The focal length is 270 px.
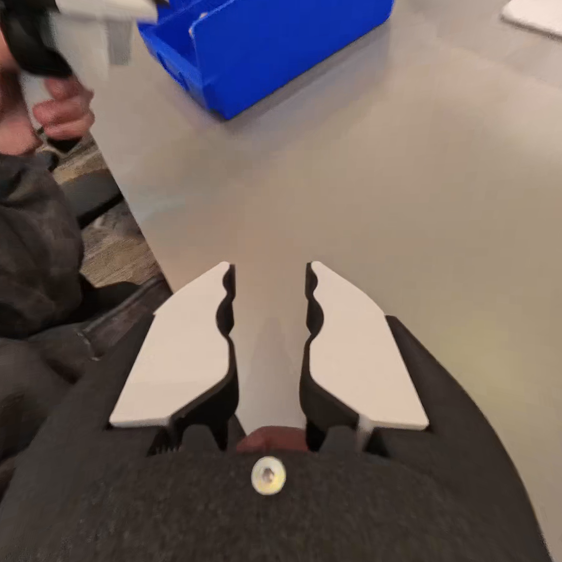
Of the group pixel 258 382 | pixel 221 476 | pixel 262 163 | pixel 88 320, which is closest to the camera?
pixel 221 476

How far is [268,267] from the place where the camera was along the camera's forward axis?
249mm

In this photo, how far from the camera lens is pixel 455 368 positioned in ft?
0.625

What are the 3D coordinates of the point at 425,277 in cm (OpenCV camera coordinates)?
(11.4, -0.3, 22.2)

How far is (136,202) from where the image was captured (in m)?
0.316

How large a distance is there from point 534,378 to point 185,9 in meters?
0.580

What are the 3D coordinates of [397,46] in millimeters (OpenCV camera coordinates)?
(144, -293, 354)

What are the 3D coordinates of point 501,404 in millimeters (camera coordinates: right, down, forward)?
(139, 78, 178)

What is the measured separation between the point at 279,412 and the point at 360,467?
15.8cm

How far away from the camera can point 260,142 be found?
1.061 feet

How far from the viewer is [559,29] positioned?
0.309 metres

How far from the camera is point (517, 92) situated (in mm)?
288

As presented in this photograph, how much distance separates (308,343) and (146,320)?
0.053 meters

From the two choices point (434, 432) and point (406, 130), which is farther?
point (406, 130)

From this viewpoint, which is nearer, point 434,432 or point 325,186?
point 434,432

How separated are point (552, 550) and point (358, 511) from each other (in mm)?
193

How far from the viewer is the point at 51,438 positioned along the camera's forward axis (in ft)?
0.183

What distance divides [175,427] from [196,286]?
0.055 metres

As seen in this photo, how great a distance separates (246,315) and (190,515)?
190mm

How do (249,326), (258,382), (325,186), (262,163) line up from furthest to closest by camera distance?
(262,163)
(325,186)
(249,326)
(258,382)

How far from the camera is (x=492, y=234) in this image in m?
0.228

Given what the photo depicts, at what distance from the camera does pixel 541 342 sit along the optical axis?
7.46 inches
